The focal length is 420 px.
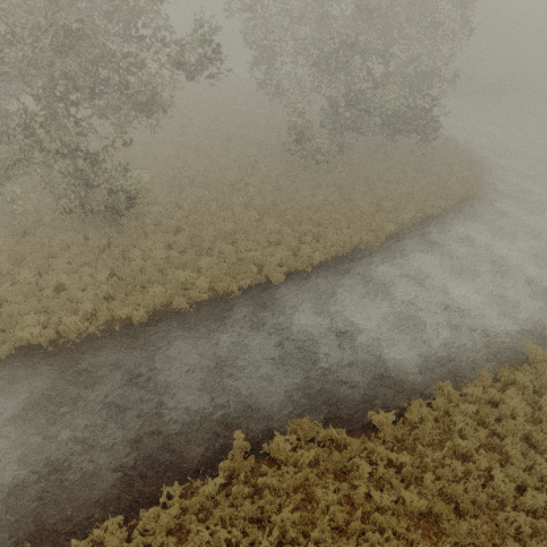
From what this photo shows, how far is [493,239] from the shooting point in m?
20.8

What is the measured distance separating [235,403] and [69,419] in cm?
422

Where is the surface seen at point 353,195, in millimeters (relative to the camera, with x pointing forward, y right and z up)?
(23313, 4558, 4368)

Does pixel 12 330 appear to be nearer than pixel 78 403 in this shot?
No

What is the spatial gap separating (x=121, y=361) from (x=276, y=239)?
874 centimetres

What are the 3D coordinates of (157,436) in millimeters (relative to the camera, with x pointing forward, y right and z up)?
(10938, -2878, -4109)

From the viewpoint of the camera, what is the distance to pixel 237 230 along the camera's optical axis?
1975cm

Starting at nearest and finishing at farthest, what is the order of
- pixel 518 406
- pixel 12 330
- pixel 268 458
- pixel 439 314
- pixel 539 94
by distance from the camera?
pixel 268 458 → pixel 518 406 → pixel 12 330 → pixel 439 314 → pixel 539 94

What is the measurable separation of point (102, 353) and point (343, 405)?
24.4 feet

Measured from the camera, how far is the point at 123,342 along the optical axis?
13.8 m

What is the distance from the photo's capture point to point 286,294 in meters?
16.2

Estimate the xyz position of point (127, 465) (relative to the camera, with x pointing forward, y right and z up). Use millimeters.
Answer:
(10264, -3392, -4511)

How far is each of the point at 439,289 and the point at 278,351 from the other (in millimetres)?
7619

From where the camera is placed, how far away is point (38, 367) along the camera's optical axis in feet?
42.2

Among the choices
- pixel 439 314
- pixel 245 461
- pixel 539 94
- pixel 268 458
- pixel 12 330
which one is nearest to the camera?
pixel 245 461

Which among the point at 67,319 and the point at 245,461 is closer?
the point at 245,461

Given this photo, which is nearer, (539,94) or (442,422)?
(442,422)

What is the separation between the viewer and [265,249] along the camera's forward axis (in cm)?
1820

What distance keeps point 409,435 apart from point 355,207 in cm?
1379

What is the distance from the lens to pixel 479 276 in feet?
58.4

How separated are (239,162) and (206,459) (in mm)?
20540
